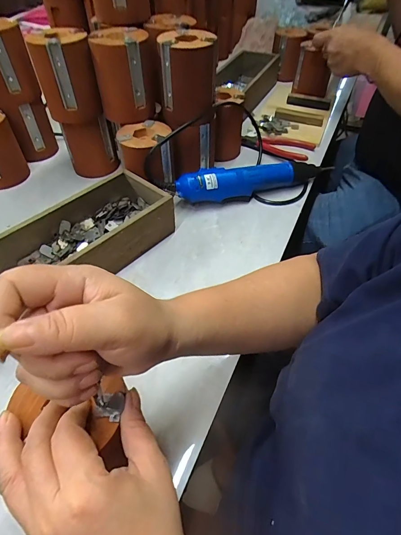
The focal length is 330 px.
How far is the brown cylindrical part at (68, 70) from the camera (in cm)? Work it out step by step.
Edge pixels: (54, 28), (73, 124)
True span parallel to the image plane ≈ 14.0 cm
Span in the image = √((73 - 54)² + (124 - 28)²) = 98 px
Depth = focal length · true span / span in the image = 330 · 14.0 / 98 = 47.1 cm
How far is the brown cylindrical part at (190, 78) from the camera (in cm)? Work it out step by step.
Edge pixels: (169, 31), (176, 128)
True span parallel to the image plane ≈ 13.8 cm
Span in the image = √((176 - 169)² + (128 - 31)²) = 97 px
Depth = focal length · true span / span in the image = 330 · 13.8 / 97 = 46.9 cm
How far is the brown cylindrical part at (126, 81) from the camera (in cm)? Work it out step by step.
Edge pixels: (114, 27), (134, 123)
True span parallel to the image plane ≈ 14.0 cm
Span in the image = √((134 - 114)² + (123 - 27)²) = 98 px
Depth = focal length · true span / span in the image = 330 · 14.0 / 98 = 47.1 cm
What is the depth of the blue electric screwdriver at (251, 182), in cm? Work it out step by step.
Edge pixels: (174, 183), (326, 170)
True span parallel to the image plane ≈ 24.1 cm
Span in the image = √((326 - 174)² + (183 - 170)²) = 153 px
Depth = focal length · true span / span in the image = 330 · 24.1 / 153 = 52.0 cm
